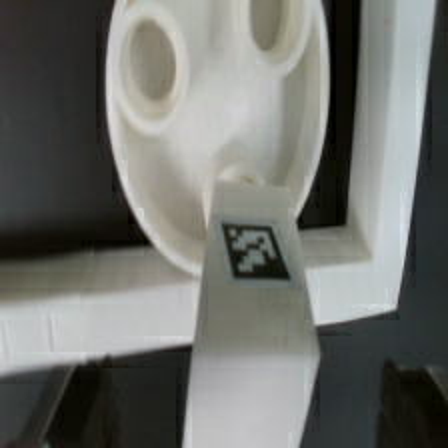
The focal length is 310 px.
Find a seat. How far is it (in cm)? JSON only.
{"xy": [201, 91], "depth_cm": 16.2}
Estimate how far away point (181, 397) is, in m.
0.209
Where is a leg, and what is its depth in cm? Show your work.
Location: (253, 321)
Edges: (198, 312), (314, 326)
Size in the image = √((314 - 198)² + (326 - 312)²) = 117 px
Physical size ≈ 3.3 cm
Depth = focal length × physical size / size in the image = 310 × 3.3 / 117 = 8.7 cm
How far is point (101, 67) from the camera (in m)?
0.160
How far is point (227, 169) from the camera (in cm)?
17.1
